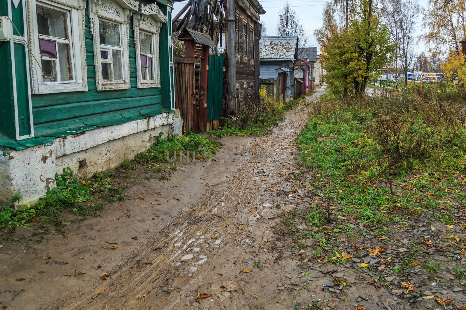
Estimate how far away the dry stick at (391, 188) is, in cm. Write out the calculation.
Edge pixels: (389, 179), (393, 196)
Real size ≈ 26.0 cm
Size in pixels = sqrt((393 - 389)^2 + (196 - 179)^2) = 17 px
Focal length ≈ 340 px
Depth = focal length * real size / size in pixels = 340 * 26.0 / 17 = 520.0 cm
